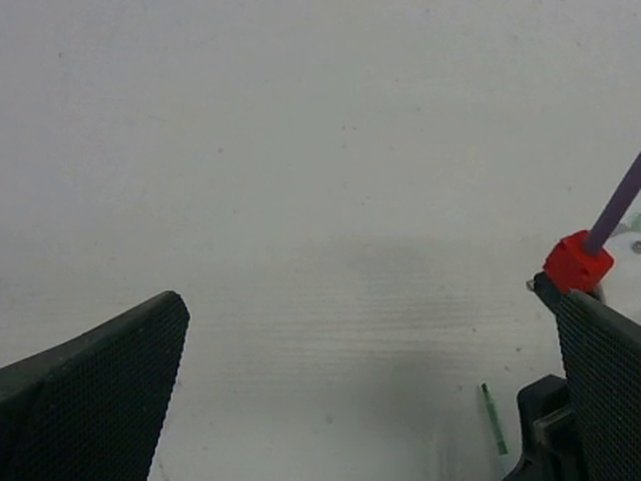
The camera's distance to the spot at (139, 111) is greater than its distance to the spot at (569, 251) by 20 cm.
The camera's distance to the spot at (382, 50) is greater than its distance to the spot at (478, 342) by 6 cm.
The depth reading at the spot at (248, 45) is 46 cm.
